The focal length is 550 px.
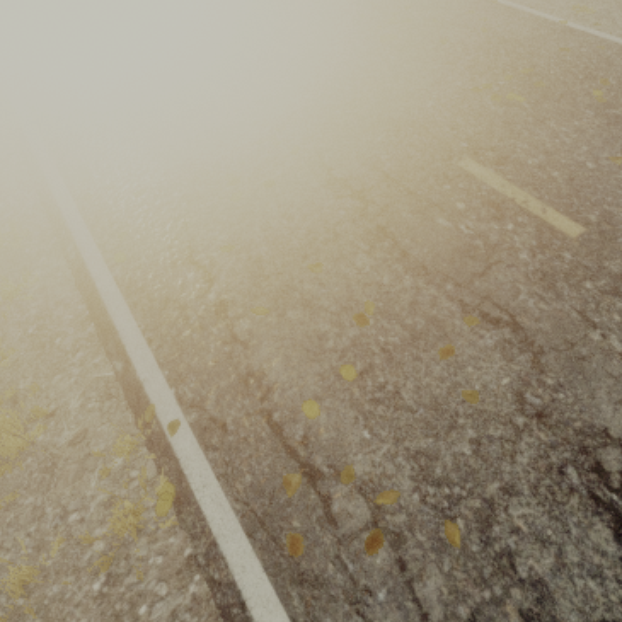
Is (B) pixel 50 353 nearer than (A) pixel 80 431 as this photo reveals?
No

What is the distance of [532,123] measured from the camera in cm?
572

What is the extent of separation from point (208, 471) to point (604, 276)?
3391mm

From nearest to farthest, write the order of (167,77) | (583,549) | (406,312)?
(583,549) < (406,312) < (167,77)

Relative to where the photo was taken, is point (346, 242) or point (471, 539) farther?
point (346, 242)

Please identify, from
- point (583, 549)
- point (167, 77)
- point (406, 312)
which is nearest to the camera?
point (583, 549)

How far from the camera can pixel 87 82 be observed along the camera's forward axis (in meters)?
8.20

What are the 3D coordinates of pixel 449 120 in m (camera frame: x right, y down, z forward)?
(1.63, -2.25, 6.00)

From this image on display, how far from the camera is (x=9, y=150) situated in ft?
24.9

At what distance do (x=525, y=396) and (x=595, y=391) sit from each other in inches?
18.9

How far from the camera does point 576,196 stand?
4900 mm

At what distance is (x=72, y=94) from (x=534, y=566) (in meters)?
8.23

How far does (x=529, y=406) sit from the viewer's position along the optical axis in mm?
3812

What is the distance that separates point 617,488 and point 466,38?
638 centimetres

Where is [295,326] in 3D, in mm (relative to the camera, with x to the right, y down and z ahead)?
(-106, 91, 4653)

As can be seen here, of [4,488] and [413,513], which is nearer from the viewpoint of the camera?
[413,513]

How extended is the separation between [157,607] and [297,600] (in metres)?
0.91

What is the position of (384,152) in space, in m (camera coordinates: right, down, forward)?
(0.83, -1.78, 5.82)

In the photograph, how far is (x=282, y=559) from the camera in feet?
12.0

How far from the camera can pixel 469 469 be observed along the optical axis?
12.1 ft

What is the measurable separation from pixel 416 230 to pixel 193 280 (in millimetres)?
2135

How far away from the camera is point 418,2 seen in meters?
8.34

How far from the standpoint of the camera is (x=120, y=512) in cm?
396
